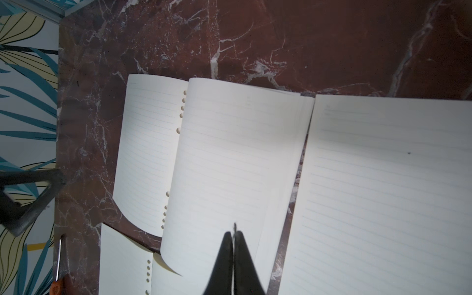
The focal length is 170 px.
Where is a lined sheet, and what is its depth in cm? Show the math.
Location: (154, 93)
Edges: (134, 224), (158, 76)
Size in pixels = √((158 - 134)² + (224 - 76)²) = 150 px
Actual size ≈ 23.2 cm
Distance from the camera = focal length · actual size / size in pixels = 170 · 23.2 / 150 = 26.3 cm
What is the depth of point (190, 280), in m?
0.23
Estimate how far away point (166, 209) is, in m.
0.25
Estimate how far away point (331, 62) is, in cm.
15.3
